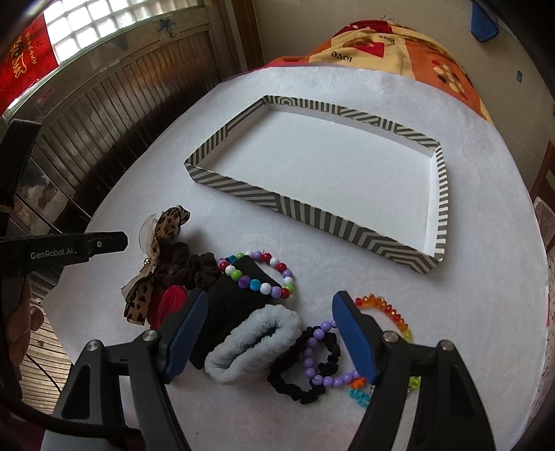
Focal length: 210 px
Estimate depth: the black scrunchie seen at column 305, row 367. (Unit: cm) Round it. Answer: Around 15 cm.
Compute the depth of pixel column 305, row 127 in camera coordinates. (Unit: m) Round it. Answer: Around 0.32 m.
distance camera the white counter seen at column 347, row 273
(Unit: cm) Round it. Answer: Around 19 cm.
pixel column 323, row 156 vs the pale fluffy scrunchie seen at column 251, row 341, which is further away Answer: Pixel column 323, row 156.
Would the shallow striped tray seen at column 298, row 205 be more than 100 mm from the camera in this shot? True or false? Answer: True.
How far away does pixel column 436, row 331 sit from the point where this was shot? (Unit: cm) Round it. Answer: Around 15 cm.
